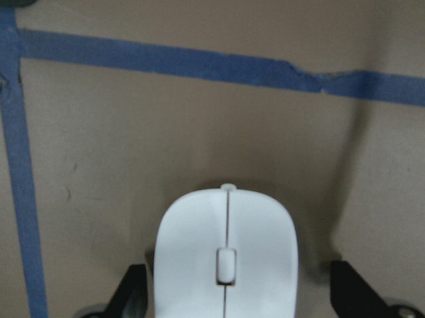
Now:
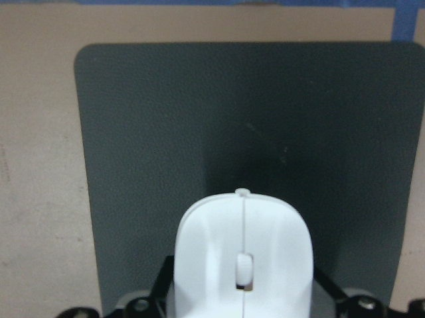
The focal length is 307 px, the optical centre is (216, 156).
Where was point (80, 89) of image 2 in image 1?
out of view
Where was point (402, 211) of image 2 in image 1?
out of view
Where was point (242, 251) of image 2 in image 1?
moved
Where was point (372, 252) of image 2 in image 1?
out of view
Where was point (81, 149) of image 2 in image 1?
out of view
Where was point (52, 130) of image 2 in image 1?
out of view
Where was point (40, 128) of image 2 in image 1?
out of view
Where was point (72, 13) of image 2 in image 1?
out of view
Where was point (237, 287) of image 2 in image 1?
moved
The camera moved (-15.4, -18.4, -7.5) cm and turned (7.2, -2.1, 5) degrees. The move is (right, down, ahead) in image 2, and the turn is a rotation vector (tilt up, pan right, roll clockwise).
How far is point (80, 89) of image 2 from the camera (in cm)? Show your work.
In image 1: out of view, so can't triangulate
Depth ≈ 15.0 cm
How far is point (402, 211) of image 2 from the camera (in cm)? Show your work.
In image 1: out of view, so can't triangulate
Depth ≈ 15.7 cm
